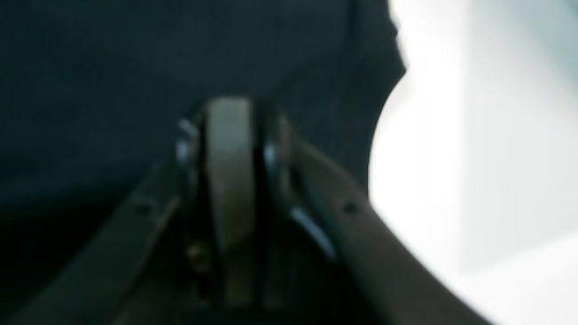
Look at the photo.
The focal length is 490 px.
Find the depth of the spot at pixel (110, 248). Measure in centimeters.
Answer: Depth: 7.3 cm.
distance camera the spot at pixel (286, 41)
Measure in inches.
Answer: The depth is 10.9 in.
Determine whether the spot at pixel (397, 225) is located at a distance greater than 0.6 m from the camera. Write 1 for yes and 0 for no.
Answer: 0
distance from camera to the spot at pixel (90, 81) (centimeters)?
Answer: 24.4 cm or so.
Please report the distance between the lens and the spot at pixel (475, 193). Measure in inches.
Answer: Approximately 10.7 in.
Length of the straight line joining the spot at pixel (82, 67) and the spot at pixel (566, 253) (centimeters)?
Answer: About 27.6 cm, straight-line.
